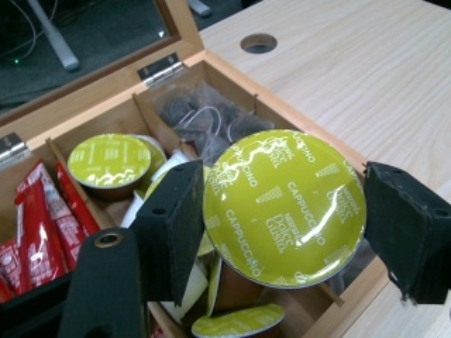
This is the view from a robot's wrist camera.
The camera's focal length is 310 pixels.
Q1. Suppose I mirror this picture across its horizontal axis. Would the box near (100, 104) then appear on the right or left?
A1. Left.

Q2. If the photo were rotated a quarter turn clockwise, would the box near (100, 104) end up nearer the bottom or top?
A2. Top.

